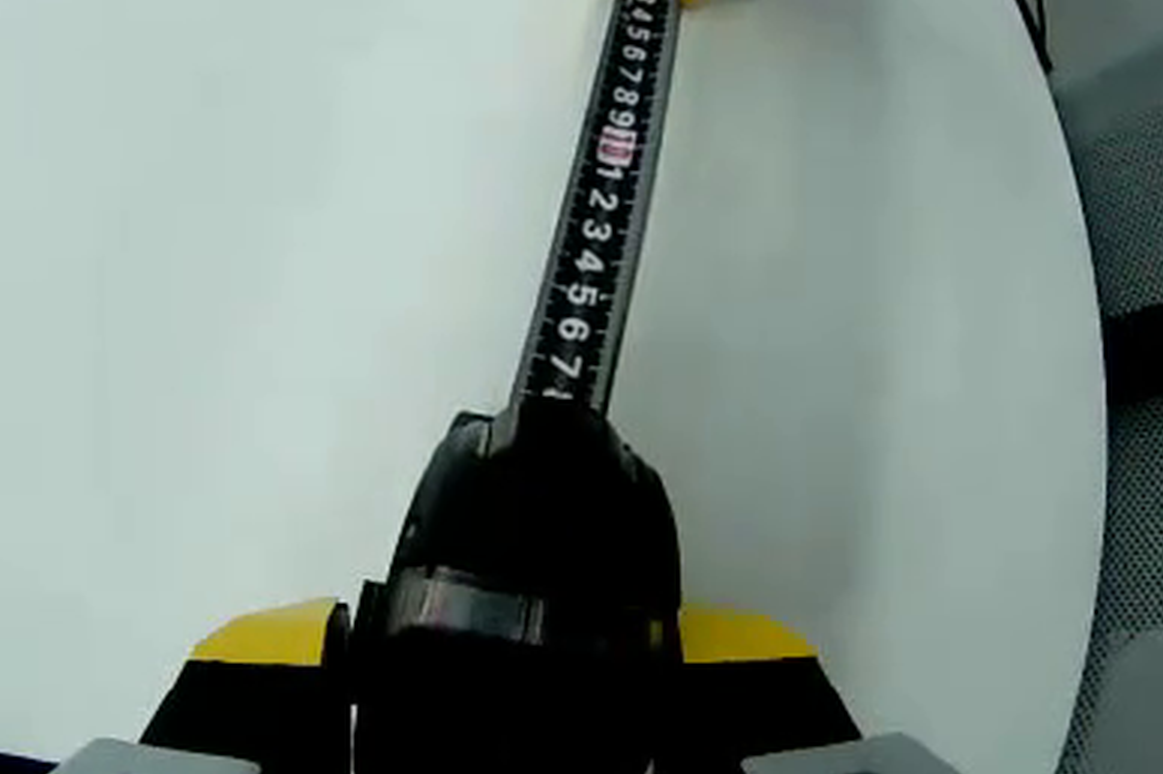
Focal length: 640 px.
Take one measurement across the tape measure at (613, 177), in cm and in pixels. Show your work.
True span ≈ 2.4 cm
Endpoints: (574, 169), (647, 185)
Apparent span = √((647 - 574)² + (185 - 169)²) = 75 px
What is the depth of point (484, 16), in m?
0.221
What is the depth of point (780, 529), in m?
0.164
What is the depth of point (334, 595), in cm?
14.9
